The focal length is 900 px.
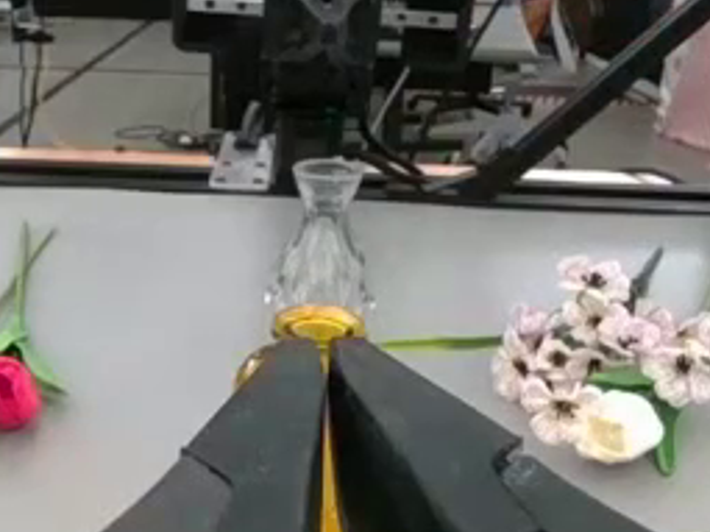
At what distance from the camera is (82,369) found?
1.552 feet

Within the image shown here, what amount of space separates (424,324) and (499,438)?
0.482 metres

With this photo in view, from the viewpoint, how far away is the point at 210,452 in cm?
7.6

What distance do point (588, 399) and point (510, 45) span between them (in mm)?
931

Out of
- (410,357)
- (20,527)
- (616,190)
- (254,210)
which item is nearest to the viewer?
(20,527)

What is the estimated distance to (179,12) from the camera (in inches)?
22.20

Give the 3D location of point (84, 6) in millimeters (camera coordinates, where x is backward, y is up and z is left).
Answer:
(-1316, 393, 411)

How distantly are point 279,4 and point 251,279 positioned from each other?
0.179m

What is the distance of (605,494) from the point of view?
1.376ft

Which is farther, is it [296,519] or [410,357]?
[410,357]

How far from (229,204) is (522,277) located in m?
0.245

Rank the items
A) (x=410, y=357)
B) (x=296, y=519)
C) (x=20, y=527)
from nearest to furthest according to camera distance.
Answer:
(x=296, y=519) → (x=20, y=527) → (x=410, y=357)

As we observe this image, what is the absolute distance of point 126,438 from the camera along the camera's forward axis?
417 millimetres

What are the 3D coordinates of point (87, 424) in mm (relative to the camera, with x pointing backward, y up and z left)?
(-426, -77, 130)

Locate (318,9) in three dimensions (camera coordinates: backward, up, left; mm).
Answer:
(-519, 148, 22)

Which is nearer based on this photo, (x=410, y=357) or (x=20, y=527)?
(x=20, y=527)

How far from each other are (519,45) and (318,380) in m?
1.261

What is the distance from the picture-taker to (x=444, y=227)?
2.391 ft

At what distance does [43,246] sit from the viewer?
0.629m

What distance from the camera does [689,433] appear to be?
1.558ft

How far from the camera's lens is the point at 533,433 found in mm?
459

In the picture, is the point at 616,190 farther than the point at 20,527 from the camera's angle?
Yes

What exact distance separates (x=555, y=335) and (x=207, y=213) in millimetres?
320
